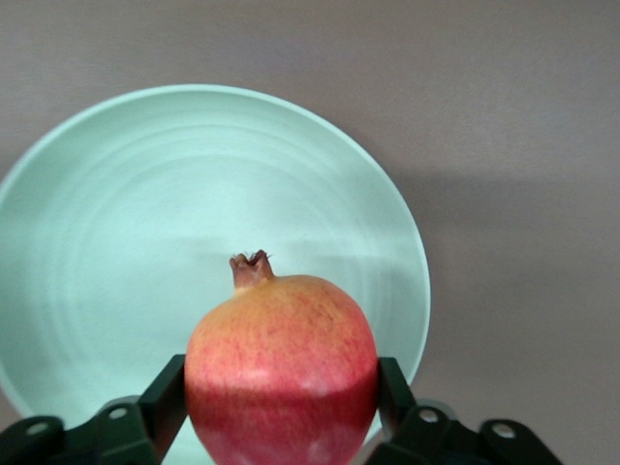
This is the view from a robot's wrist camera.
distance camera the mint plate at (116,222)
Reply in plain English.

The image puts the mint plate at (116,222) at a depth of 19.7 cm.

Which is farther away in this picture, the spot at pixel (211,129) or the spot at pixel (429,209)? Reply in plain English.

Comparing the spot at pixel (429,209) and the spot at pixel (211,129), the more distant object is the spot at pixel (429,209).

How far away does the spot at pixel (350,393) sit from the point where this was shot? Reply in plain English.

The z-distance from the camera to the spot at pixel (350,393) is 12.0 cm.

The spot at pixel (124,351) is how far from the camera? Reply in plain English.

In camera coordinates, the spot at pixel (124,351) has a depth of 21.4 cm.

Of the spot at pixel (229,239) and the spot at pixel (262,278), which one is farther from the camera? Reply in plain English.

Of the spot at pixel (262,278) and the spot at pixel (229,239), the one with the larger depth is the spot at pixel (229,239).

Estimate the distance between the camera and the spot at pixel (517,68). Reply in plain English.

Looking through the camera, the spot at pixel (517,68) is about 20.2 cm away.

